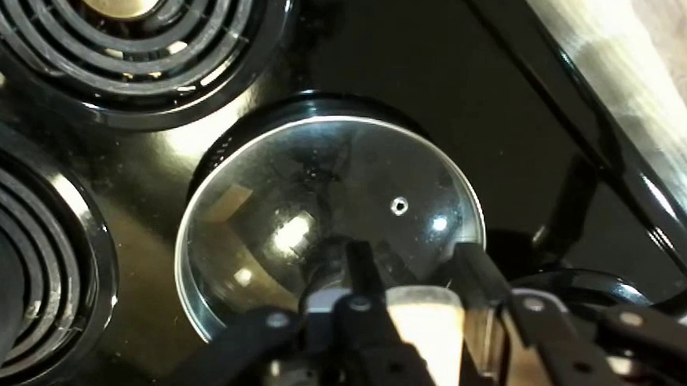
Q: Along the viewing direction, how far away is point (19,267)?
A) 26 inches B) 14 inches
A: B
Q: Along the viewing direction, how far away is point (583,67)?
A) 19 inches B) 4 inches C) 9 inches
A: A
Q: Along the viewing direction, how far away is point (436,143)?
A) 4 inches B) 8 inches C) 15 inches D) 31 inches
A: C
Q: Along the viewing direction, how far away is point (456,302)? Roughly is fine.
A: 6 inches
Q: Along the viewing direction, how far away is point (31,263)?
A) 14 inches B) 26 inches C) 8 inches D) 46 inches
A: A
